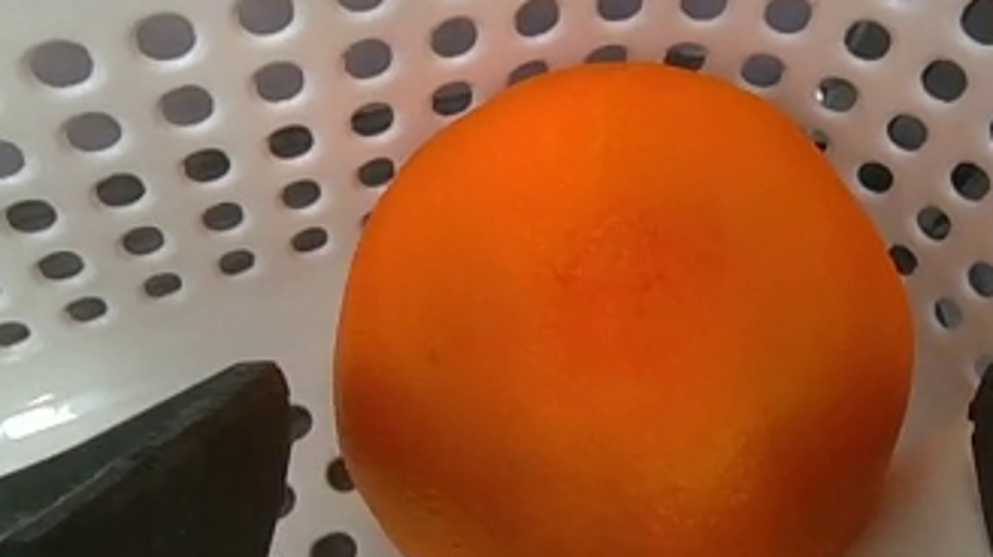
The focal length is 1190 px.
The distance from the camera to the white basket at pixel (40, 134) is 14.0 centimetres.
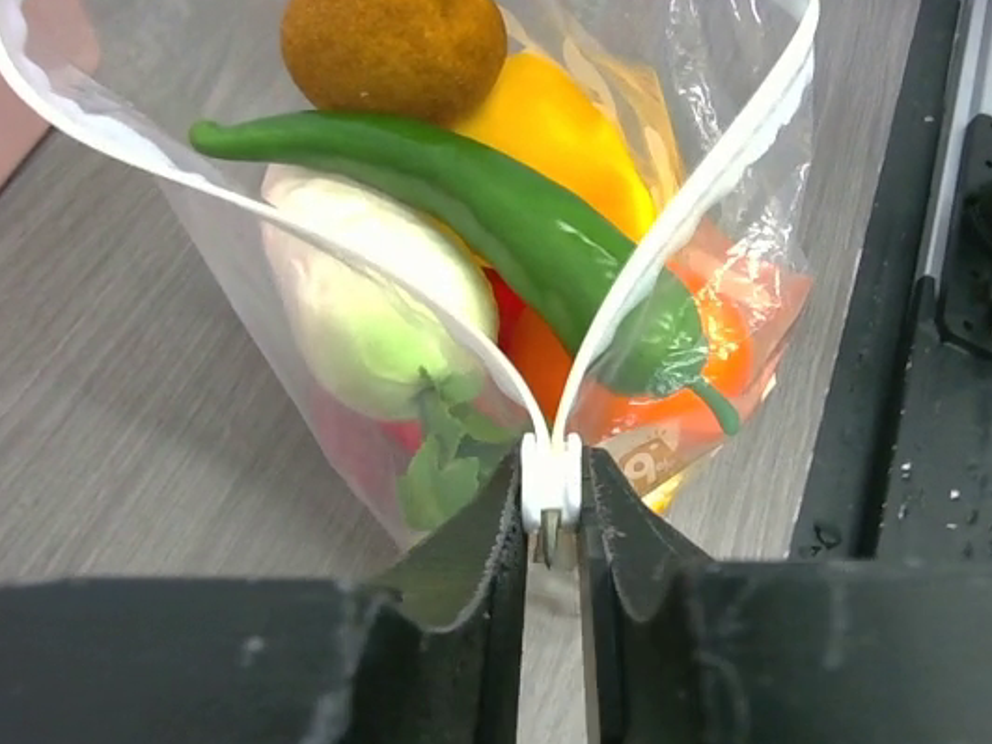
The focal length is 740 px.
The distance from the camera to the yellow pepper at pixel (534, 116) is 23.2 centimetres.
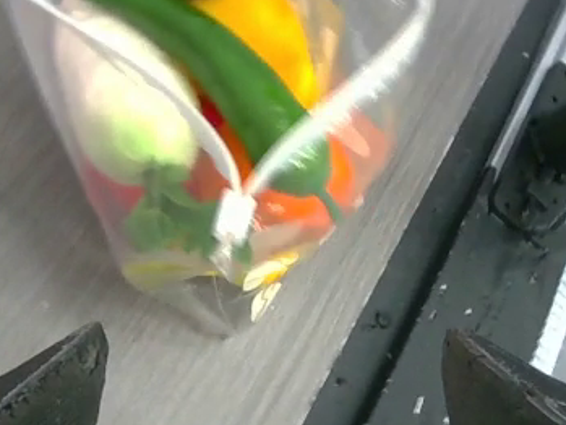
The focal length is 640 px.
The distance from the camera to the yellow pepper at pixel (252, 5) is 29.2 centimetres.
